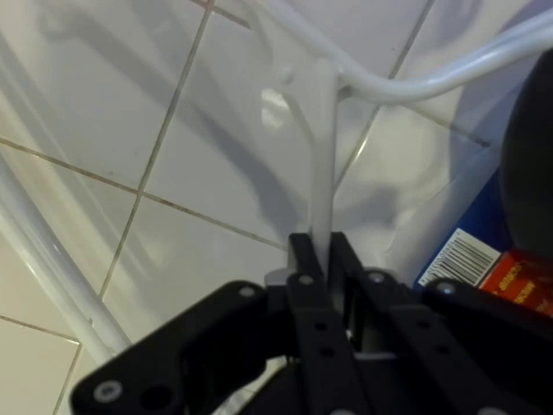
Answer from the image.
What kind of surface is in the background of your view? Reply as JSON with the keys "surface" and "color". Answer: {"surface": "tiles", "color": "white"}
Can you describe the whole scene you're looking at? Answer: My black gripper is at the bottom of the view, closed around or right by a slim white bar. Other white bars curve and run across the view in front of pale tiles with darker grout lines, and shadows fall on the tiles. At the right there is a blue and red-orange package, next to something dark and rounded.
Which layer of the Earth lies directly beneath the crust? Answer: The mantle
What is the depth value of pixel (68, 188)? Answer: 0.24 meters
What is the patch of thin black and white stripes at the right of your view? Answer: It is a barcode printed on a colorful package.
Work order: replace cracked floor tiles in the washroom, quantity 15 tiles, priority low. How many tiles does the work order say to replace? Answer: 15 tiles
